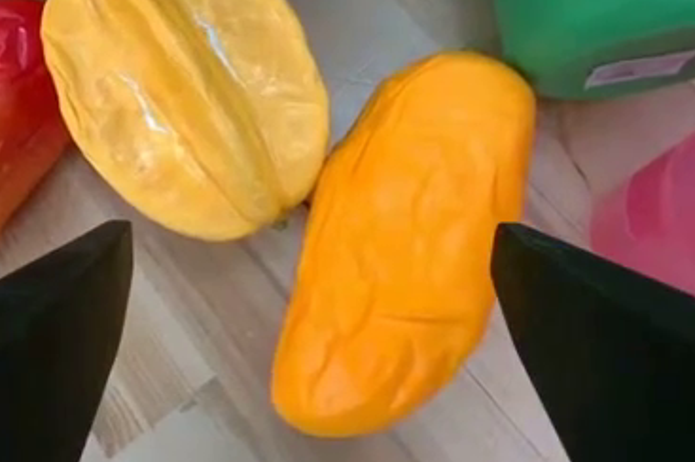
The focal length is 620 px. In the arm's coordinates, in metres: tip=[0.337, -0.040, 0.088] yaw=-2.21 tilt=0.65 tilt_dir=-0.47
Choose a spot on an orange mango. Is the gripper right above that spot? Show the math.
Orange mango: pixel (402, 237)
Going straight down, the gripper lands at: (324, 270)
Error right in the picture ≈ 0.021 m
Error up in the picture ≈ 0.008 m
Picture right, in the arm's axes = (cos(yaw), sin(yaw)) = (cos(-2.21), sin(-2.21)) = (-0.597, -0.803)
Picture up, in the arm's axes = (-sin(yaw), cos(yaw)) = (0.803, -0.597)
Move = error right · picture right + error up · picture up = 0.021 · (-0.597, -0.803) + 0.008 · (0.803, -0.597) = (-0.006, -0.022) m
New position = tip + move = (0.337, -0.040) + (-0.006, -0.022) = (0.331, -0.062) m
Length of the move = √((-0.006)² + (-0.022)²) = 0.023 m
Lined up (within 0.02 m)? 0.023 ≥ 0.02, so no
